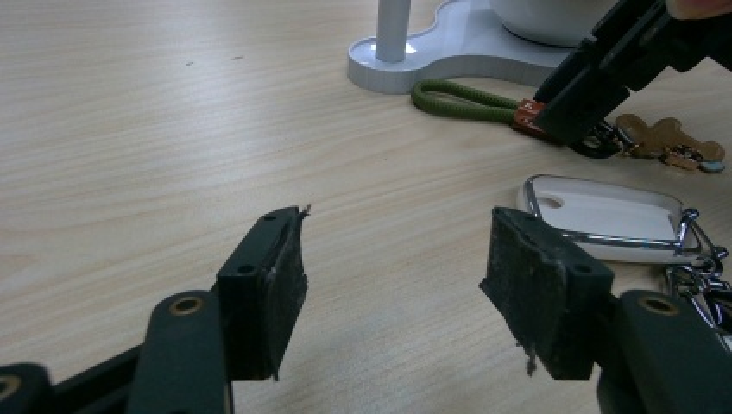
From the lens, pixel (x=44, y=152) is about 181 mm away.
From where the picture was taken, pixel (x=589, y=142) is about 210 mm away.
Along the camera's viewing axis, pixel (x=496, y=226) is 95 mm out.
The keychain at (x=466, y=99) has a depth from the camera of 239 mm.
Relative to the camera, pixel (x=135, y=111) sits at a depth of 212 mm.
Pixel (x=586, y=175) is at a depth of 193 mm.
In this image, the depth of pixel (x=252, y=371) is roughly 71 mm.
